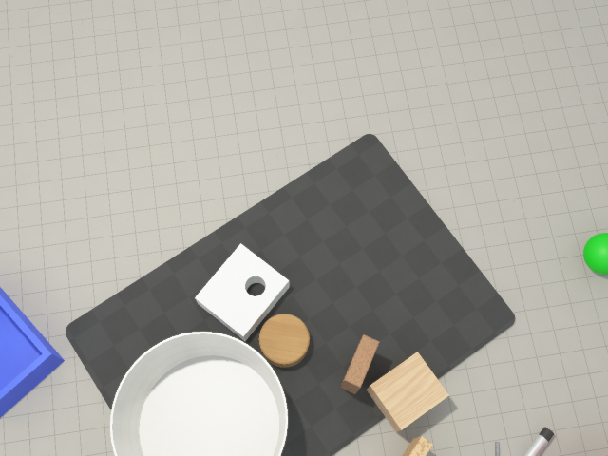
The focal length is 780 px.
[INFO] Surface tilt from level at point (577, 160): 0 deg
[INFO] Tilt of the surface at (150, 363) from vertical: 4 deg
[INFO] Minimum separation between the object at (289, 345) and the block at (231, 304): 7mm
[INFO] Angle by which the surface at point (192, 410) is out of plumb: 90 deg
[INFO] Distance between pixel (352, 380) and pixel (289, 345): 74mm
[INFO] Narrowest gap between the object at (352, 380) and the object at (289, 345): 41mm
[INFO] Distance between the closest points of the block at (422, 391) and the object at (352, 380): 8mm
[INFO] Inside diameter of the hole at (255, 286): 19mm
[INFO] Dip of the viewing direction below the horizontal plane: 72 deg
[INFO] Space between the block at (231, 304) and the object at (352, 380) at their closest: 85mm
